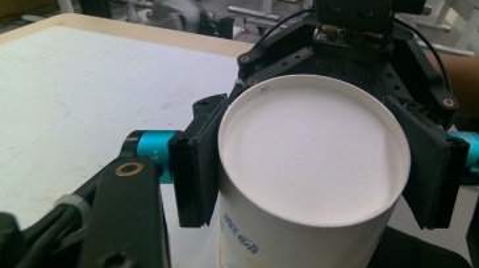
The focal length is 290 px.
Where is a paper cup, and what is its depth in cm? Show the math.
Position in the image: (315, 154)
Edge pixels: (221, 172), (408, 172)
Apparent span = 408 - 221 = 187 px
Real span ≈ 5.1 cm
Distance = focal length · real span / apparent span = 290 · 5.1 / 187 = 7.9 cm
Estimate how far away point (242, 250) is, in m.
0.08
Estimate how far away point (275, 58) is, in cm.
18.3
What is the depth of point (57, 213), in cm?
6.5
